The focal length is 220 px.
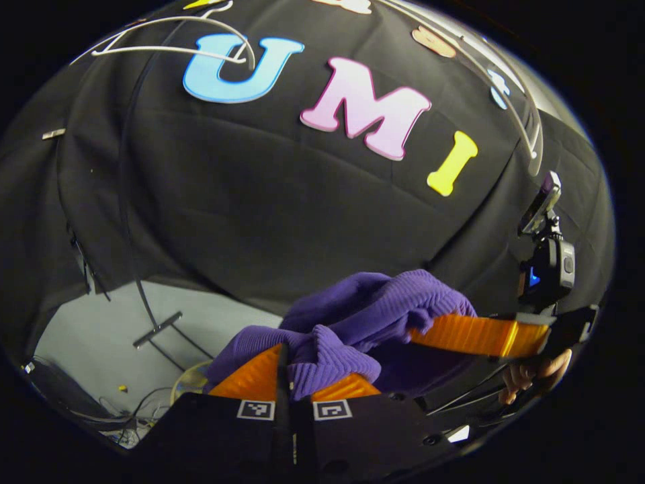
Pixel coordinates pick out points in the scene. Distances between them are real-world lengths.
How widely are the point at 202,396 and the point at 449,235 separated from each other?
1.009 meters

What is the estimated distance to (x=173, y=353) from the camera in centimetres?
67.9

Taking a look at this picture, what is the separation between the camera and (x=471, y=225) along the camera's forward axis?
0.808m

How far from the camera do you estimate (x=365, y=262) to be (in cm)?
86.7

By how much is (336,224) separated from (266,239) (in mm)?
245

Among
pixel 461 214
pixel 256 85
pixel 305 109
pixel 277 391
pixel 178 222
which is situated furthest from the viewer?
pixel 461 214

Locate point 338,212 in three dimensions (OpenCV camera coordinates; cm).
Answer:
(5.5, -11.0, 69.0)

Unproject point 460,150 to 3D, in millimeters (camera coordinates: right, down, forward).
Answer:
(511, -366, 595)

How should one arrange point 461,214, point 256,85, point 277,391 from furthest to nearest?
point 461,214 > point 256,85 > point 277,391

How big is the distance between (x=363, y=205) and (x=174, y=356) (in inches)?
42.37

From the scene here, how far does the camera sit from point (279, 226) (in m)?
0.690

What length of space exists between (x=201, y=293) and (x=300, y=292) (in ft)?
1.854

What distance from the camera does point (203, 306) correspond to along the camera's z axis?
0.953 meters

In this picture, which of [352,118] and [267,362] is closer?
[267,362]

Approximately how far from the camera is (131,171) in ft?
1.513

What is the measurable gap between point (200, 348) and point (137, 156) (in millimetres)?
946

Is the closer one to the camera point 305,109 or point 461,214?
point 305,109

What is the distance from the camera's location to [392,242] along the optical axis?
0.815m

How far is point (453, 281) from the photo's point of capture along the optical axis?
94.3 centimetres

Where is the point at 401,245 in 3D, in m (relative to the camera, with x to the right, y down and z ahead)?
(0.320, 0.013, 0.829)

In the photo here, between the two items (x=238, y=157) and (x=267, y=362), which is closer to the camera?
(x=267, y=362)

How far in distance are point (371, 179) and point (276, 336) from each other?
0.617m

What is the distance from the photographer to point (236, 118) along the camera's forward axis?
0.439 metres
